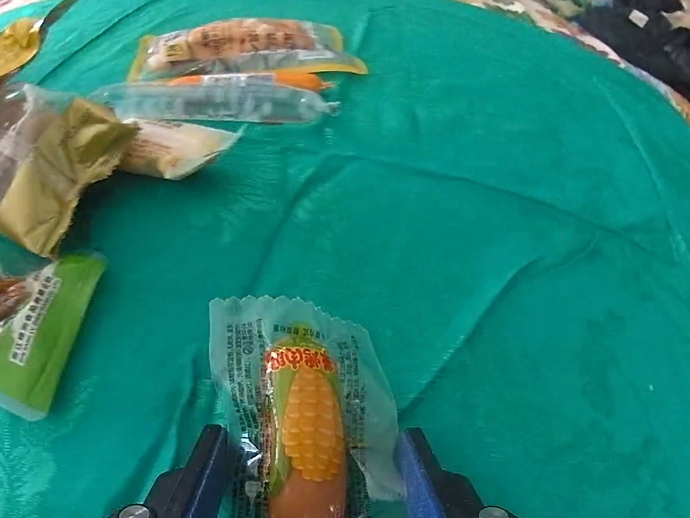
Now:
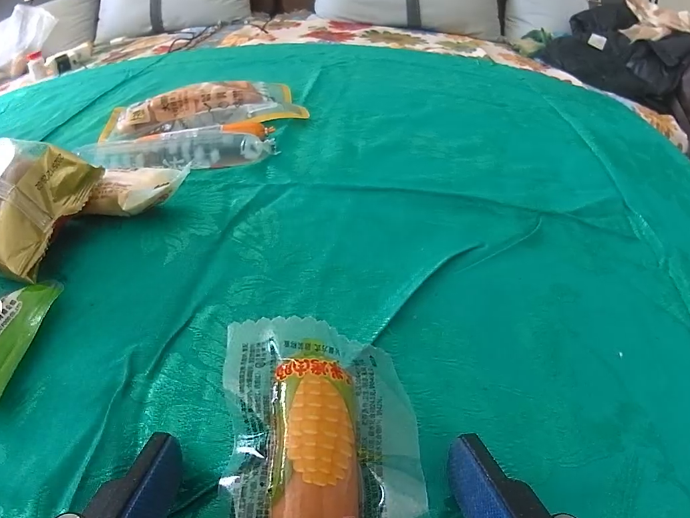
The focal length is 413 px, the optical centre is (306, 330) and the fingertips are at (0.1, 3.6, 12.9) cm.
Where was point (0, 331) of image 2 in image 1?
[41, 317]
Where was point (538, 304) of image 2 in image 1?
[591, 330]
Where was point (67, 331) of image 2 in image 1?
[117, 319]
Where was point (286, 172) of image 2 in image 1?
[347, 139]
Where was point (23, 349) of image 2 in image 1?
[70, 339]
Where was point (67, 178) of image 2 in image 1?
[95, 138]
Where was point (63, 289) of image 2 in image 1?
[106, 264]
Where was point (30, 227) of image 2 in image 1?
[51, 196]
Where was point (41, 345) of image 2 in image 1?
[89, 334]
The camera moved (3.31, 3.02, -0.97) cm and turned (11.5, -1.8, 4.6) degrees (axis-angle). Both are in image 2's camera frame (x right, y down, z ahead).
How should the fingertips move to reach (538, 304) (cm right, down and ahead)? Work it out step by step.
Same point in image 1: (591, 330)
Lens distortion: large, but it has little effect on this depth
Corrected for the turn = (591, 330) rotated by (-11.5, 1.8, -4.6) degrees = (618, 390)
Shift in y = 390 - 304 = 86 px
Pixels from centre = 390 - 330 = 60 px
Depth = (focal length * move down - pixels from centre * move ahead) / shift = (413 * 3.02 - 60 * (-0.97)) / 86 = (1247.26 - (-58.2)) / 86 = 1305.46 / 86 = 15.2 cm
Right of the camera ≈ 9.7 cm
Down from the camera ≈ -1.1 cm
From the fingertips = (right, down, depth) - fingertips = (9.7, -1.1, 15.2) - (0.1, 3.6, 12.9) = (9.6, -4.7, 2.3) cm
Would closing now pinch that exact spot? no
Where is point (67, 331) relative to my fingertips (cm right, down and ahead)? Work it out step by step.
Same point in image 1: (117, 319)
Lens distortion: large, but it has little effect on this depth
Corrected for the turn = (117, 319) rotated by (-11.5, 1.8, -4.6) degrees = (132, 417)
Shift in y = 417 - 331 = 86 px
Pixels from centre = 417 - 330 = 87 px
Depth = (focal length * move down - pixels from centre * move ahead) / shift = (413 * 3.02 - 87 * (-0.97)) / 86 = (1247.26 - (-84.39)) / 86 = 1331.65 / 86 = 15.5 cm
Right of the camera ≈ -10.2 cm
Down from the camera ≈ 0.0 cm
From the fingertips = (right, down, depth) - fingertips = (-10.2, 0.0, 15.5) - (0.1, 3.6, 12.9) = (-10.3, -3.6, 2.6) cm
Would closing now pinch that exact spot? no
